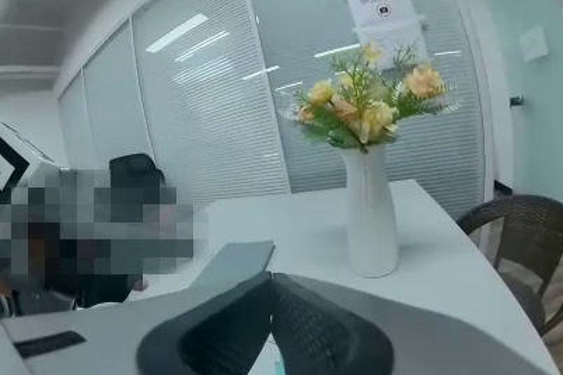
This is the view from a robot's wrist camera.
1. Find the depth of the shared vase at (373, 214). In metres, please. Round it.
Around 0.31 m
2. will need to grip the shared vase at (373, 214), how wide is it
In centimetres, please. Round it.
Around 8 cm
